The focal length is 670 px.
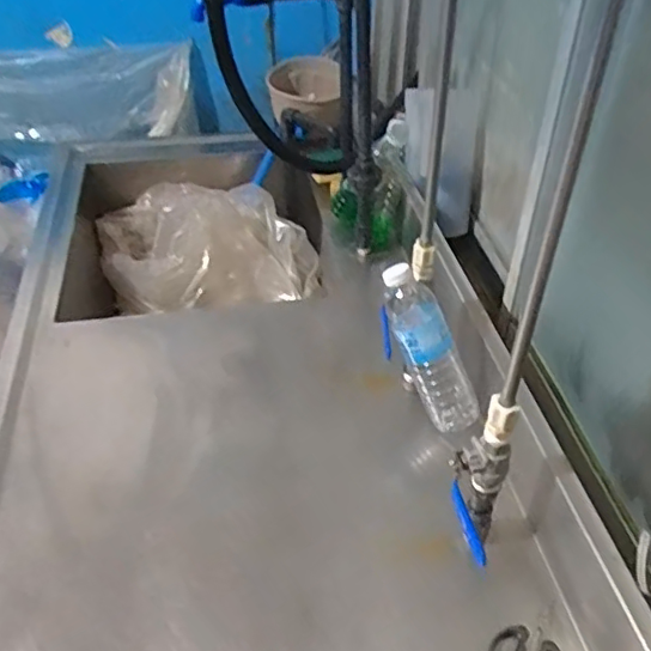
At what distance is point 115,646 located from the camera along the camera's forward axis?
24.73 inches

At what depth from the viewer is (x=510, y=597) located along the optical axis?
0.637m

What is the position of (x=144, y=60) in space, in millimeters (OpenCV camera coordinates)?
(-379, -556, 1498)

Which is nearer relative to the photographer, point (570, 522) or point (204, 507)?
point (570, 522)

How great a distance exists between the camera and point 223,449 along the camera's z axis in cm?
82.9

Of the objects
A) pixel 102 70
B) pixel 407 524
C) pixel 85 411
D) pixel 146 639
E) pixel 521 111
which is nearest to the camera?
pixel 146 639

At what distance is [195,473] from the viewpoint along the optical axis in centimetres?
80.3

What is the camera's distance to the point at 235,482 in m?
0.789

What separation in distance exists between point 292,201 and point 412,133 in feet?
1.285

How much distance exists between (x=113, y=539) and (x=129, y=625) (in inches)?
4.40

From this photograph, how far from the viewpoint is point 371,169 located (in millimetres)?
1046

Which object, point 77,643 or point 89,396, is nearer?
point 77,643

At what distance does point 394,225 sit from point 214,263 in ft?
1.185

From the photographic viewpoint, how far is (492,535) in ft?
2.300

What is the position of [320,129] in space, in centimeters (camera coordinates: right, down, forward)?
(-0.8, -38.9, 138.5)

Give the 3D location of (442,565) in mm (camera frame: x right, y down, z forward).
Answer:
(119, 245, 662)

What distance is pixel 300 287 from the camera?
1319 millimetres

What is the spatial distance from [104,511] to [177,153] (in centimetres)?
89.9

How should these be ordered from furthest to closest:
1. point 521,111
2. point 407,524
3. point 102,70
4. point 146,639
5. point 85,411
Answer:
1. point 102,70
2. point 521,111
3. point 85,411
4. point 407,524
5. point 146,639

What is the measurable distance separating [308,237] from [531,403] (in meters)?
0.789

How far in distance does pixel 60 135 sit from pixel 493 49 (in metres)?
0.990

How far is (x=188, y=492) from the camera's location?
2.569 ft

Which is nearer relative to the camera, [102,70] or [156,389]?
[156,389]
